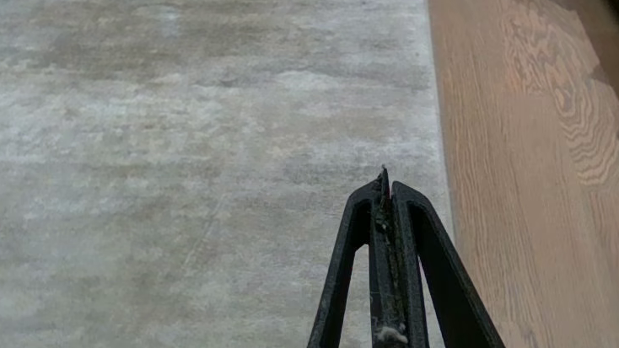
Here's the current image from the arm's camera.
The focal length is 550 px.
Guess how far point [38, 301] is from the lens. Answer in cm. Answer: approx. 91.2cm
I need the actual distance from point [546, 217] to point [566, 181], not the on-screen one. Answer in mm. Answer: approx. 114mm
